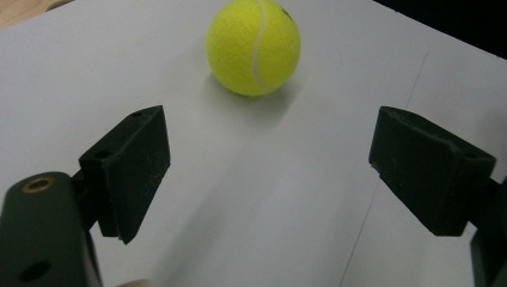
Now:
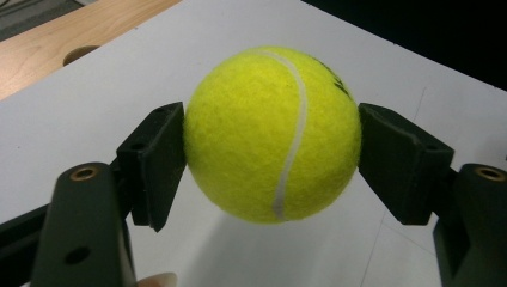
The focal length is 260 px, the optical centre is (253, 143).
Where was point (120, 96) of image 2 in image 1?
[105, 45]
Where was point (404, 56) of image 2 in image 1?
[407, 24]
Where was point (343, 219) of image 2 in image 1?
[340, 174]
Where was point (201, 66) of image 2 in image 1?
[194, 21]
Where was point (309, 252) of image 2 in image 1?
[303, 205]
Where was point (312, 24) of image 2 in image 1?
out of view
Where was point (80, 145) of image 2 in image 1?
[60, 90]
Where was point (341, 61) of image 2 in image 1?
[341, 25]
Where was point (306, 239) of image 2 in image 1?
[300, 192]
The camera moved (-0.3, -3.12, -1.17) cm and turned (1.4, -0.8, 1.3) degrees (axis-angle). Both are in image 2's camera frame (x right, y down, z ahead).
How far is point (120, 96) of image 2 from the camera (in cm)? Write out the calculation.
Match in image 1: (105, 45)
Lens distortion: small
With the camera's turn undone = (105, 45) rotated by (-1.4, 0.8, -1.3) degrees = (109, 56)
Shift in y = 56 - 96 = -40 px
Pixels from centre = 56 - 143 = -87 px
Depth = (focal length * move down - pixels from centre * move ahead) / shift = (260 * (-3.12) - (-87) * (-1.17)) / (-40) = (-811.2 - 101.79) / (-40) = -912.99 / (-40) = 22.8 cm
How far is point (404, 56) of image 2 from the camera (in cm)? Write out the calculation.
Match in image 1: (407, 24)
Lens distortion: small
With the camera's turn undone = (407, 24) rotated by (-1.4, 0.8, -1.3) degrees = (408, 27)
Shift in y = 27 - 56 = -29 px
Pixels from centre = 27 - 143 = -116 px
Depth = (focal length * move down - pixels from centre * move ahead) / shift = (260 * (-3.12) - (-116) * (-1.17)) / (-29) = (-811.2 - 135.72) / (-29) = -946.92 / (-29) = 32.7 cm
